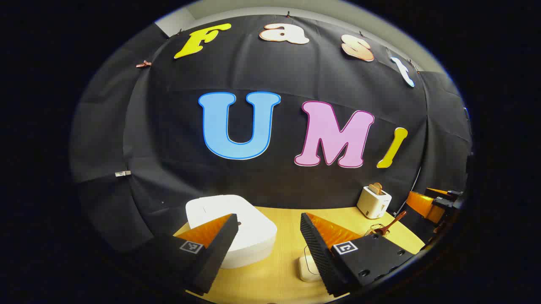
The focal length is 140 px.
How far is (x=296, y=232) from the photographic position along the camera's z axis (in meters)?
0.515

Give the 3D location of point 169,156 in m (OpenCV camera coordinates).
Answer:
(-0.519, 0.007, 0.558)

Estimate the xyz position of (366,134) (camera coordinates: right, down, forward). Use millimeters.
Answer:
(440, -108, 498)

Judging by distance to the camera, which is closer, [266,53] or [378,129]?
[266,53]

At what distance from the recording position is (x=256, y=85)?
45.8 centimetres

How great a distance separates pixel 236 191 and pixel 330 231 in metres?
0.590

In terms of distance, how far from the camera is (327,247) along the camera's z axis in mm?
67

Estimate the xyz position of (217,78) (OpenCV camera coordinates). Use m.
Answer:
(-0.217, -0.361, 0.443)

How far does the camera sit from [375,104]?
451mm

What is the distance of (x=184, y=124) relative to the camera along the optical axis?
1.665 feet

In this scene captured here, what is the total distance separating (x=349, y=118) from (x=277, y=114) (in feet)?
1.002

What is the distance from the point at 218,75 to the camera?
17.29 inches

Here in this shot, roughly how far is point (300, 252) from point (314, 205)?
1.074ft

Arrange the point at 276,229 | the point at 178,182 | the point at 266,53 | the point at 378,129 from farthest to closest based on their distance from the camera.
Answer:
the point at 178,182
the point at 378,129
the point at 266,53
the point at 276,229

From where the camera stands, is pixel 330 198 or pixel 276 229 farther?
pixel 330 198

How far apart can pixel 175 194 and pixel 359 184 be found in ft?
3.400

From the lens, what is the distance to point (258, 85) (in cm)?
45.8

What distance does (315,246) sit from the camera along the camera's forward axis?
80mm

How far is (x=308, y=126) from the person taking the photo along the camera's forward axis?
504mm

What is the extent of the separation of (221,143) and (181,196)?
455mm

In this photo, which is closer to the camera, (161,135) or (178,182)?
(161,135)

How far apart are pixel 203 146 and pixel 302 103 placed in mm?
462

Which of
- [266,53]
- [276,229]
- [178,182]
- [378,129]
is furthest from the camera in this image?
[178,182]
